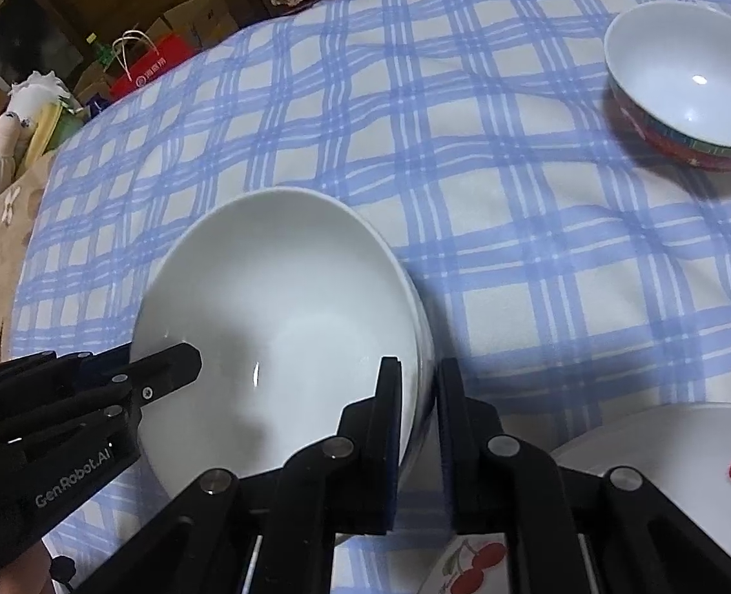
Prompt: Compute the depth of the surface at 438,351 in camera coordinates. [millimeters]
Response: around 167mm

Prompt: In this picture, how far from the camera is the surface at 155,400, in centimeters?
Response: around 15.5cm

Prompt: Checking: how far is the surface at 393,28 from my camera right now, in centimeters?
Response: around 25.3cm

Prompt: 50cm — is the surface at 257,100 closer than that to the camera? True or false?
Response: true

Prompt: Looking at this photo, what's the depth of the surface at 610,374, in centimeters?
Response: around 13.9cm

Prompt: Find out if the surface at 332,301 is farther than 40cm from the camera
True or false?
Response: false

